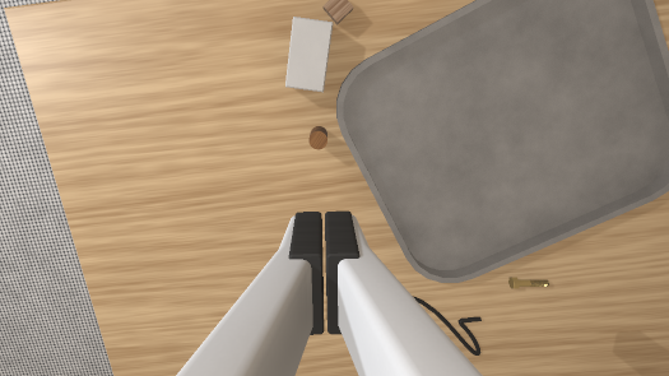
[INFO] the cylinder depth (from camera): 36.2 centimetres
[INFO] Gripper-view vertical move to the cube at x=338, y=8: up
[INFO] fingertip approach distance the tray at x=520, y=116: 26.7 centimetres
